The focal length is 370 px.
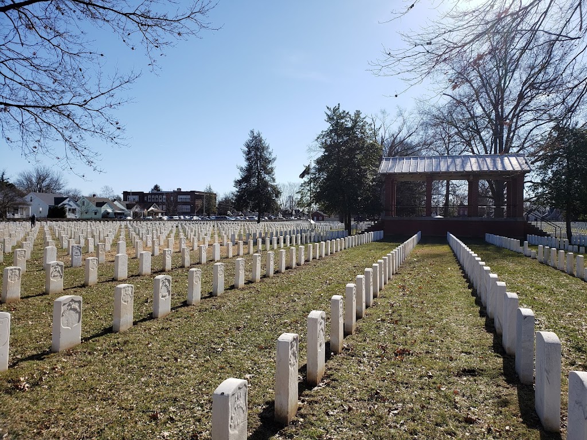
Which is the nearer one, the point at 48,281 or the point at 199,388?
the point at 199,388

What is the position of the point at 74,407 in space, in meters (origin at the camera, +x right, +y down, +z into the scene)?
(-2.18, 1.86, 3.68)

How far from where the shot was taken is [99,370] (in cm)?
452

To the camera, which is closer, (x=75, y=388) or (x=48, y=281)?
(x=75, y=388)

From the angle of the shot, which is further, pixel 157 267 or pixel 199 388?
pixel 157 267

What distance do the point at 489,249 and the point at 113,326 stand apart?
19.0m

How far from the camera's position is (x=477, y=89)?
5469 millimetres

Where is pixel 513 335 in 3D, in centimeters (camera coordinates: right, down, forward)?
(292, 153, 491)

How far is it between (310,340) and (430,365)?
172cm

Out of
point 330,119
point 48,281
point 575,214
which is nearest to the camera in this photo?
point 48,281

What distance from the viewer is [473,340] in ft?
18.6

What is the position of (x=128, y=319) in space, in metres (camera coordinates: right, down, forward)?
(-2.69, 1.63, 6.06)

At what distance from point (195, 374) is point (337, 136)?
1139 inches

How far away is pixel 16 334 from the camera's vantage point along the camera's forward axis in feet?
18.5

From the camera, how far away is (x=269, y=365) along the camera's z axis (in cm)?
474

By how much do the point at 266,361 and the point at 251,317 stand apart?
2046 mm

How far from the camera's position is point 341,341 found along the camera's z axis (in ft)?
17.3

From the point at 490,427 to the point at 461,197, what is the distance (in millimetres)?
59183

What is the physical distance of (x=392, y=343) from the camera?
5.57m

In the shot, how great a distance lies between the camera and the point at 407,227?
30219mm

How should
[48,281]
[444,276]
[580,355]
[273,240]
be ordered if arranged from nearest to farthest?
[580,355] < [48,281] < [444,276] < [273,240]

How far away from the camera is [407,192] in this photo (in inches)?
1599

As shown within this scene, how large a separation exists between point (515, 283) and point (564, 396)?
680cm
